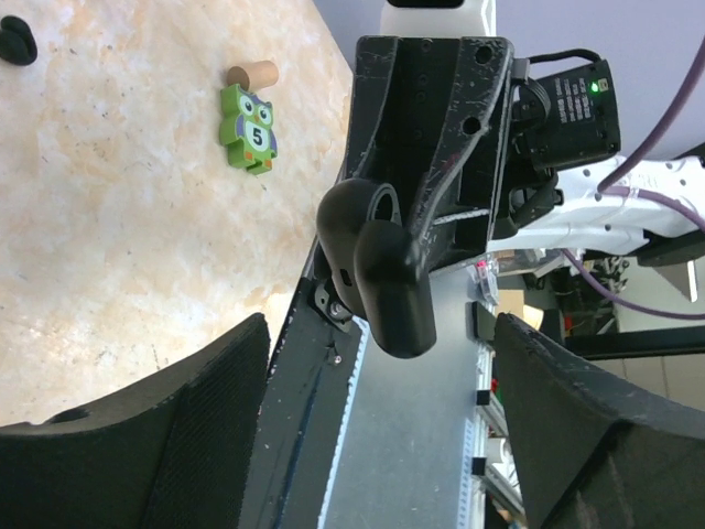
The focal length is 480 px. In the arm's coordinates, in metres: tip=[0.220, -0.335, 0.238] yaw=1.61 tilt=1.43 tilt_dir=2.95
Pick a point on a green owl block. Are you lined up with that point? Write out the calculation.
Green owl block: pixel (247, 137)
Going straight down, the gripper lands at: (383, 326)
Error right in the picture ≈ 0.097 m, after correcting for the viewing angle (in raw pixels, the point is left of the landing spot)
Error up in the picture ≈ 0.228 m
Picture right, in the arm's axes = (cos(yaw), sin(yaw)) = (cos(1.61), sin(1.61)) = (-0.039, 0.999)
Picture up, in the arm's axes = (-sin(yaw), cos(yaw)) = (-0.999, -0.039)
Move = error right * picture right + error up * picture up = 0.097 * (-0.039, 0.999) + 0.228 * (-0.999, -0.039) = (-0.232, 0.088) m
Target = tip + move = (0.220, -0.335) + (-0.232, 0.088) = (-0.012, -0.247) m
Length of the move = sqrt((-0.232)^2 + 0.088^2) = 0.248 m
Lined up (within 0.02 m)? 0.248 >= 0.02, so no
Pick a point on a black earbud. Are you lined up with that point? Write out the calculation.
Black earbud: pixel (13, 46)
Going straight down, the gripper lands at: (383, 326)
Error right in the picture ≈ -0.069 m
Error up in the picture ≈ 0.175 m
Picture right, in the arm's axes = (cos(yaw), sin(yaw)) = (cos(1.61), sin(1.61)) = (-0.039, 0.999)
Picture up, in the arm's axes = (-sin(yaw), cos(yaw)) = (-0.999, -0.039)
Move = error right * picture right + error up * picture up = -0.069 * (-0.039, 0.999) + 0.175 * (-0.999, -0.039) = (-0.172, -0.076) m
Target = tip + move = (0.220, -0.335) + (-0.172, -0.076) = (0.048, -0.411) m
Length of the move = sqrt((-0.172)^2 + (-0.076)^2) = 0.188 m
Lined up (within 0.02 m)? 0.188 >= 0.02, so no
